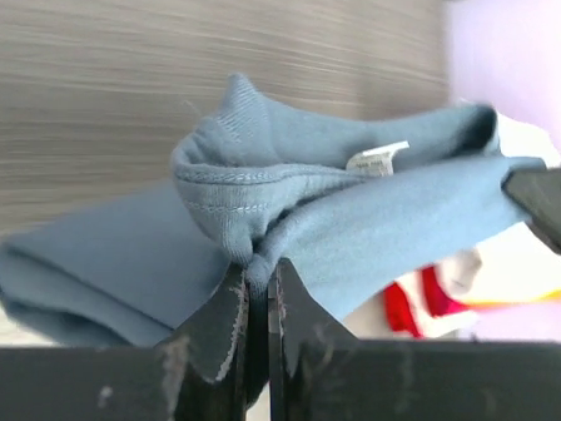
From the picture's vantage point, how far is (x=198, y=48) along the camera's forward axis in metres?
0.399

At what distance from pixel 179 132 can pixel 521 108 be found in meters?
0.571

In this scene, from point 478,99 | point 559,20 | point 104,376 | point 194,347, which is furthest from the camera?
point 478,99

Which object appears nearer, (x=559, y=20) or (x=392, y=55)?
(x=392, y=55)

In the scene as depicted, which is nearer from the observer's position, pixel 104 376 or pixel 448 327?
pixel 104 376

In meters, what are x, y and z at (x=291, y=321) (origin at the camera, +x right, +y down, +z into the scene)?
(0.002, 0.021, 0.093)

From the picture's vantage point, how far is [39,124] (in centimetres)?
30.6

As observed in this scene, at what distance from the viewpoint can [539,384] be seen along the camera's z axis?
3.3 centimetres

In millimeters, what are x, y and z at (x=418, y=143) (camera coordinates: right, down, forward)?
(81, -39, 289)

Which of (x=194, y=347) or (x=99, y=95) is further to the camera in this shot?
(x=99, y=95)

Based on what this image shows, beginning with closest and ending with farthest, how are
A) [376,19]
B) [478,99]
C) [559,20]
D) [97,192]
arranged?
[97,192], [376,19], [559,20], [478,99]

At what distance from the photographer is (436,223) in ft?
0.803

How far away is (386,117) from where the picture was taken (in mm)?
614

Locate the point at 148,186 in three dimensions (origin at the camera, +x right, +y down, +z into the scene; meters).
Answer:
(-0.098, -0.018, 0.365)

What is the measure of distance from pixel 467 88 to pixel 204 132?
729 millimetres

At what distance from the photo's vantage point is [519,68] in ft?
2.402

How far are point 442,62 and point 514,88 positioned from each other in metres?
0.117

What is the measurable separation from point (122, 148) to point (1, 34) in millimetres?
101

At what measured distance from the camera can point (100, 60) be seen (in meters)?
0.336

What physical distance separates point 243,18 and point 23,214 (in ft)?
0.836

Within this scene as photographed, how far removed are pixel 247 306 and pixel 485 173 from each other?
0.721 ft

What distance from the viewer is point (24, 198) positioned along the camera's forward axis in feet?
0.982

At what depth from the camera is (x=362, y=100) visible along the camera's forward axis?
574 mm
